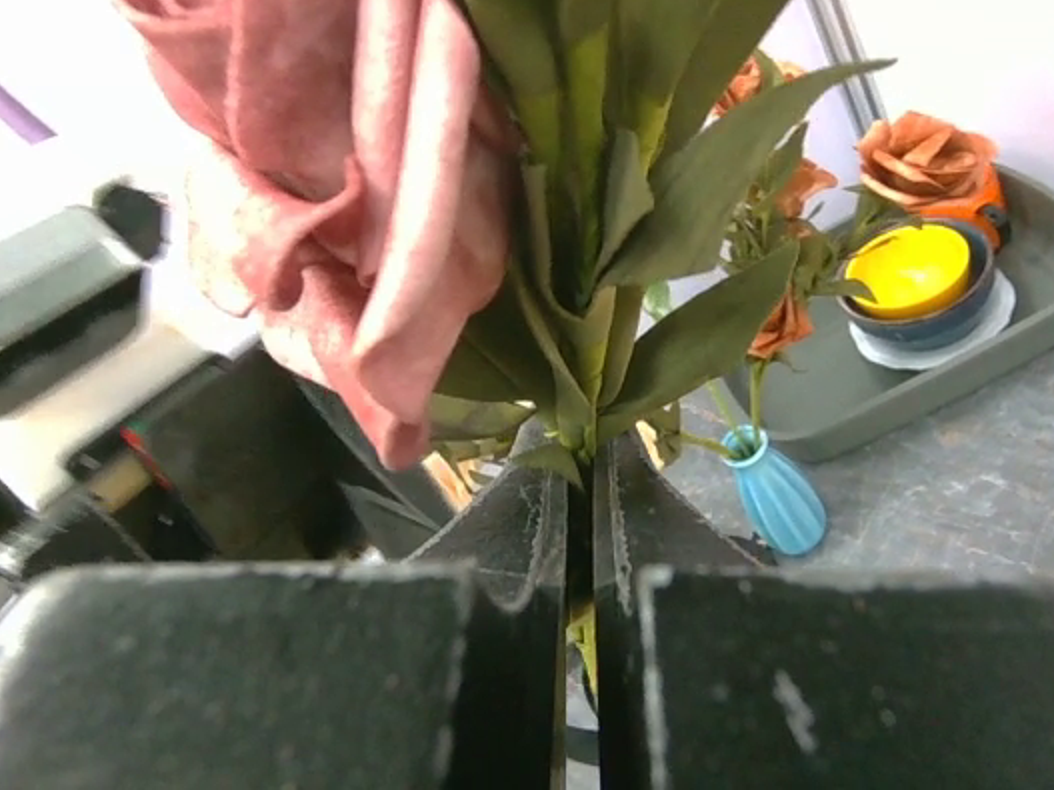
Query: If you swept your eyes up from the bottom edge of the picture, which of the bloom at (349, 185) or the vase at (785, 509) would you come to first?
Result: The vase.
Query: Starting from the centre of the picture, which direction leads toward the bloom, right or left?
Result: Left.
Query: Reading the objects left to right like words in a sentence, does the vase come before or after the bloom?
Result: After.
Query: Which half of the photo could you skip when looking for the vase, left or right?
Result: Left.
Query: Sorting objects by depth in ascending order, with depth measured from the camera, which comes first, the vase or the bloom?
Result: The bloom.
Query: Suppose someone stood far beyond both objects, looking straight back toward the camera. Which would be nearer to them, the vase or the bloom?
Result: The vase.
